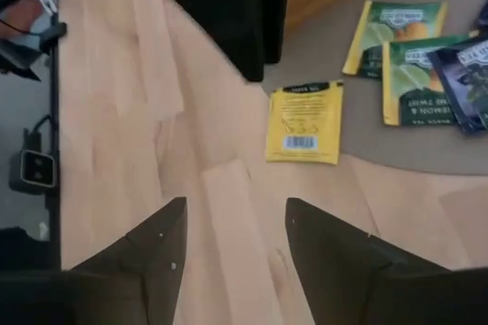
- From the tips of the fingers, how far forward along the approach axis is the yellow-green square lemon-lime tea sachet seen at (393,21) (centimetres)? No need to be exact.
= 20
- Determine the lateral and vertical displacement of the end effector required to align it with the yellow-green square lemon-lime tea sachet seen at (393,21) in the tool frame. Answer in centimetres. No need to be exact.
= right: 15, then up: 8
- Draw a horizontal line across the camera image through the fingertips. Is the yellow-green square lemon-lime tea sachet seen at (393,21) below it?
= no
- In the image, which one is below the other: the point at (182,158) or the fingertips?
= the fingertips
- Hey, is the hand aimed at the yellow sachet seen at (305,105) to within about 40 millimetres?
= no
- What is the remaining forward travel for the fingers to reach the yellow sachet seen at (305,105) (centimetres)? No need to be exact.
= 18
